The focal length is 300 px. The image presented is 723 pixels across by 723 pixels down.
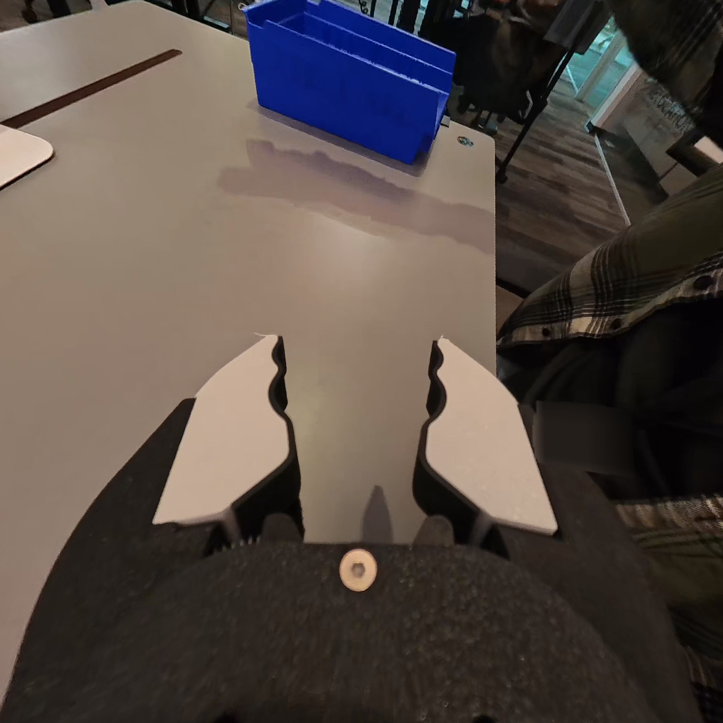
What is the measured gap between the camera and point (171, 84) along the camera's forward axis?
0.457m

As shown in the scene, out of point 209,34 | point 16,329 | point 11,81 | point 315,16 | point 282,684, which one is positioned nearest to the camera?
point 282,684

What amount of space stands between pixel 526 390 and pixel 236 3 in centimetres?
433.8

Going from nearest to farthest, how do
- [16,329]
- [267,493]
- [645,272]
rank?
[267,493] → [16,329] → [645,272]

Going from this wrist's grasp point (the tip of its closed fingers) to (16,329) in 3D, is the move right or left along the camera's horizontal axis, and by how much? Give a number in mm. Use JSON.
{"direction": "left", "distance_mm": 260}

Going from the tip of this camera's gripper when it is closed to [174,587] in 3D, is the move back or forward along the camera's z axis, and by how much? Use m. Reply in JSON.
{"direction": "back", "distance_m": 0.097}

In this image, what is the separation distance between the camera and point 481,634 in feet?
0.141

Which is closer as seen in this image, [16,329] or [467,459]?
[467,459]

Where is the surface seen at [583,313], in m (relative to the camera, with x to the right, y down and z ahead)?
(0.253, -0.055, 0.346)

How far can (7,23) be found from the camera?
5.895 feet

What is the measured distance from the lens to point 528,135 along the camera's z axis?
2.756 metres

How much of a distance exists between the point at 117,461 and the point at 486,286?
0.398 m

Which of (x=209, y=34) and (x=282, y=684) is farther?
(x=209, y=34)

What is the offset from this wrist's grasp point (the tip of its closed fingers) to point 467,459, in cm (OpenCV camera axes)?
(2.6, 3.3, -7.1)

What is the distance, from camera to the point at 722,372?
22.0 centimetres

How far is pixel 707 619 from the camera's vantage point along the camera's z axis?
7.67 inches

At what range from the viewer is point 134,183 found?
1.099 ft

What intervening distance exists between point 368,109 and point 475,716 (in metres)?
0.578

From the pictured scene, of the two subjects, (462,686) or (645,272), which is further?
(645,272)

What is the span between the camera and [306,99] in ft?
1.500

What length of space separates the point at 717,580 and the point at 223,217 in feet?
1.644

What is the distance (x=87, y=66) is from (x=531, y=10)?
1.769 m

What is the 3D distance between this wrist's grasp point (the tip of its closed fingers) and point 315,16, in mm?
704

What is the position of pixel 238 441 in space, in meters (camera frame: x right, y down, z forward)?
(-0.031, 0.020, 0.076)

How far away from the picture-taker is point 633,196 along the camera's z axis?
2.578m

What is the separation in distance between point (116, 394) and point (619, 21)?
488mm

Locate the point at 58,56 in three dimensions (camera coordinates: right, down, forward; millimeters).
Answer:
(-428, -431, 429)
